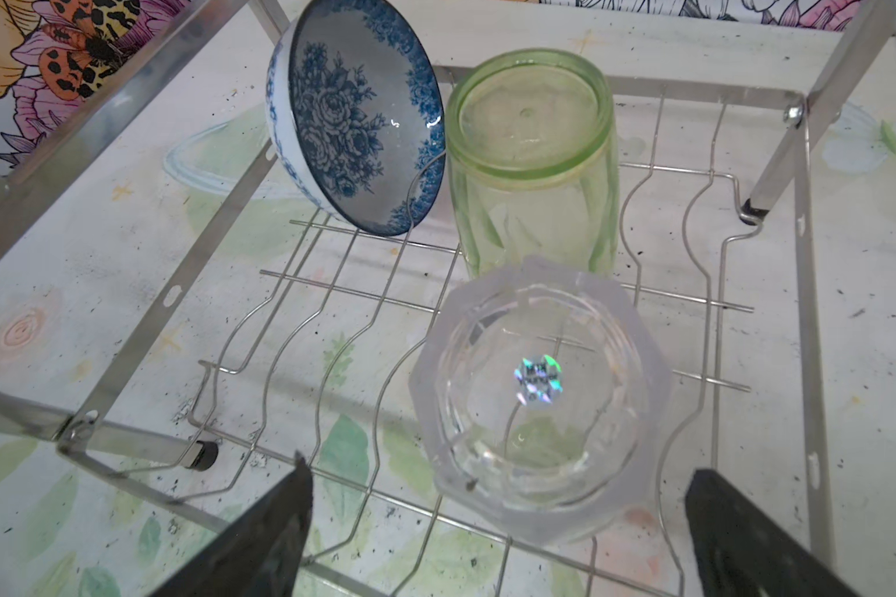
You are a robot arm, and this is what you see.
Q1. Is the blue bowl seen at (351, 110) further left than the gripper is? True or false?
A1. True

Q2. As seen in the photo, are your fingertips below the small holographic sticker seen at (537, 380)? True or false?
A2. True

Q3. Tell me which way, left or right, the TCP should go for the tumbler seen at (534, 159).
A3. Right

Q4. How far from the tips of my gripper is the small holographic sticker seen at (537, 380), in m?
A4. Approx. 0.027 m

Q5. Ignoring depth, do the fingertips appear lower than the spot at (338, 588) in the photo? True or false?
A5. False

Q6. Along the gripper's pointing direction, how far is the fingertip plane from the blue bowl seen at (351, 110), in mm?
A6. Approx. 203 mm

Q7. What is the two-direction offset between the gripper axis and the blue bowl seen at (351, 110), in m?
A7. Left: 0.091 m, then up: 0.060 m

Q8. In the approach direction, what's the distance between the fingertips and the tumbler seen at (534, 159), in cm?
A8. Approx. 7.2 cm

